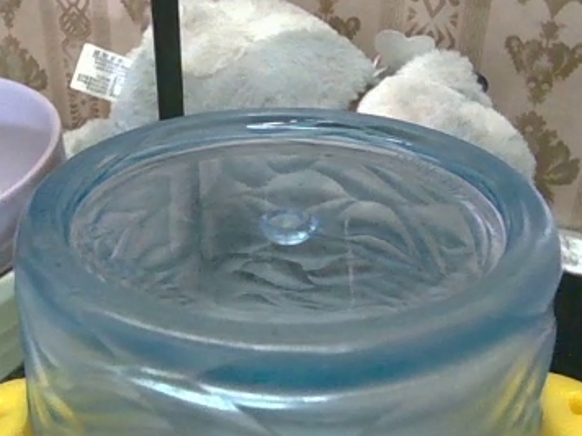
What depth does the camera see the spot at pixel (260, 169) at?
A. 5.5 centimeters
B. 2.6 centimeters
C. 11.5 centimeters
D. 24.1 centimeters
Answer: C.
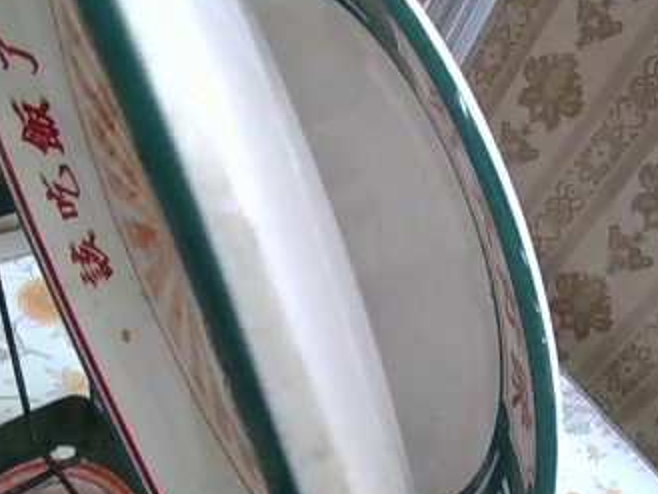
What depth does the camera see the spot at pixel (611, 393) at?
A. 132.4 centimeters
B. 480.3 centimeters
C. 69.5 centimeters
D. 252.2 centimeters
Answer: C.
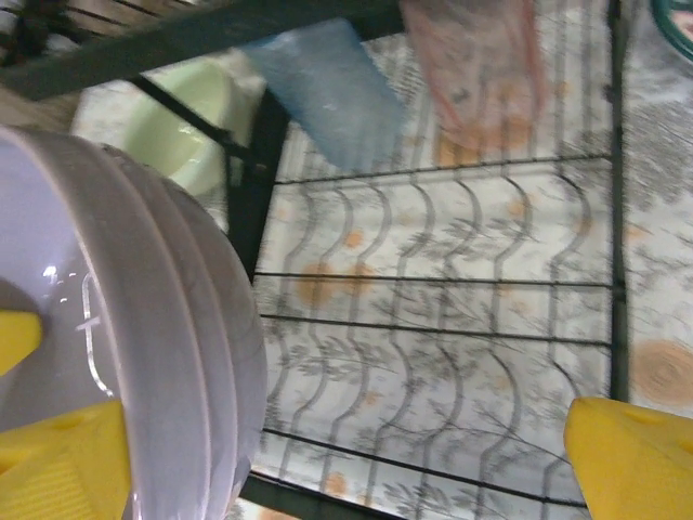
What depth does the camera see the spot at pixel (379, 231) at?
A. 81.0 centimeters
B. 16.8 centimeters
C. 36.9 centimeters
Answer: C.
